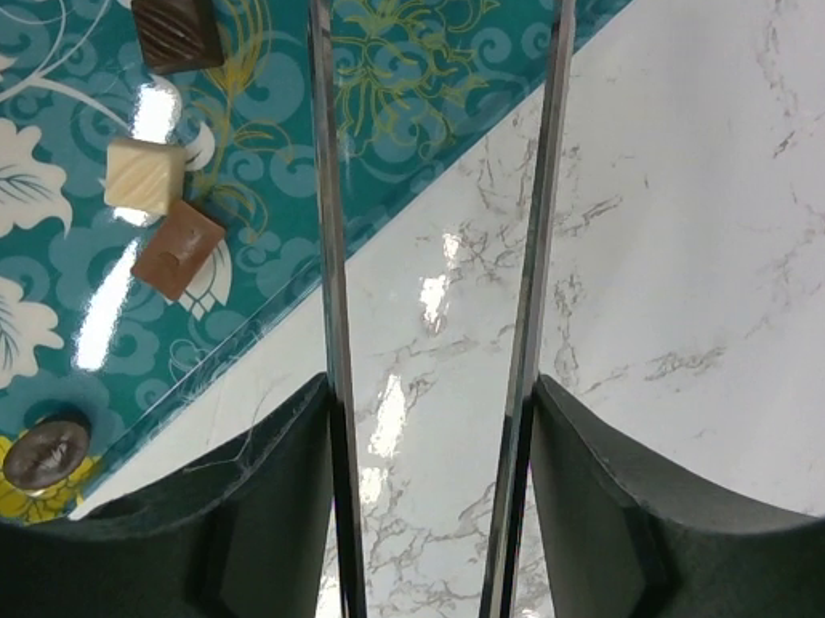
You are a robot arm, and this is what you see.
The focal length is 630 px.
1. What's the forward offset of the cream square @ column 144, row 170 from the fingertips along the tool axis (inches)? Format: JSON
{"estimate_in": 4.2}
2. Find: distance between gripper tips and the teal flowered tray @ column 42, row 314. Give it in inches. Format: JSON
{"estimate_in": 7.6}
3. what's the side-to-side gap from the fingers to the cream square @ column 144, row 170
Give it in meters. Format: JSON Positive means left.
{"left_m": 0.106}
